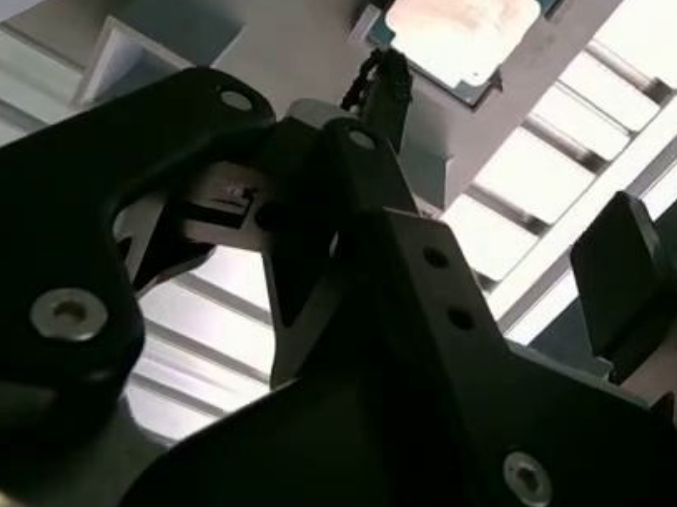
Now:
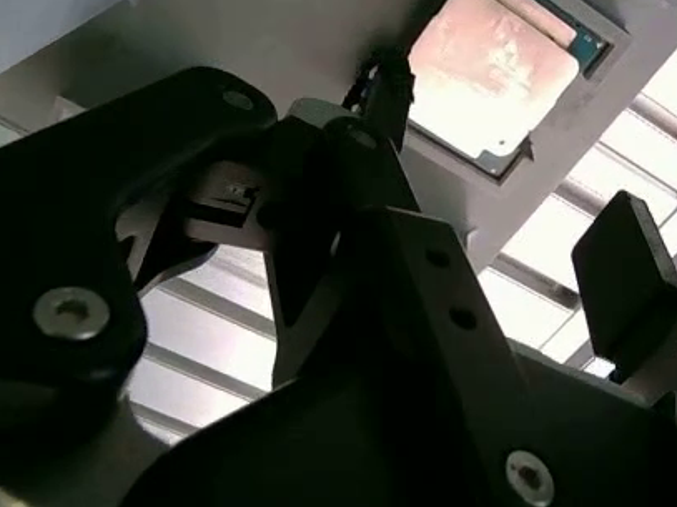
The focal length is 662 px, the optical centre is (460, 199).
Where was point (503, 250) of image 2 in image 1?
[476, 179]
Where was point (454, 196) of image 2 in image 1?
[436, 126]
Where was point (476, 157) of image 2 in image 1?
[454, 87]
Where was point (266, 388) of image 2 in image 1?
[266, 306]
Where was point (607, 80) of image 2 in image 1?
[565, 23]
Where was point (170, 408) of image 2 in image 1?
[178, 324]
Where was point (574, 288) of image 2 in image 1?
[539, 216]
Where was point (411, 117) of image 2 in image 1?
[400, 50]
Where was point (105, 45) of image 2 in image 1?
out of view
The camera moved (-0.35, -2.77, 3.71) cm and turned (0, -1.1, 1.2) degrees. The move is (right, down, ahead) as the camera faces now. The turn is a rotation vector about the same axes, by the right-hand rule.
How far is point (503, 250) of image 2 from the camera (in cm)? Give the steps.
In image 1: (476, 179)
Lens distortion: small
With the camera's turn undone = (476, 179) rotated by (0, 1.1, -1.2) degrees = (488, 179)
Parallax in y = 179 - 250 = -71 px
Pixels from centre = 179 - 199 = -20 px
Depth = (focal length * move down - pixels from centre * move ahead) / parallax = (662 * (-2.77) - (-20) * 3.71) / (-71) = (-1833.74 - (-74.2)) / (-71) = -1759.54 / (-71) = 24.8 cm
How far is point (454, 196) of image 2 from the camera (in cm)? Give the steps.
In image 1: (436, 126)
Lens distortion: small
With the camera's turn undone = (436, 126) rotated by (0, 1.1, -1.2) degrees = (447, 126)
Parallax in y = 126 - 196 = -70 px
Pixels from centre = 126 - 199 = -73 px
Depth = (focal length * move down - pixels from centre * move ahead) / parallax = (662 * (-2.77) - (-73) * 3.71) / (-70) = (-1833.74 - (-270.83)) / (-70) = -1562.91 / (-70) = 22.3 cm
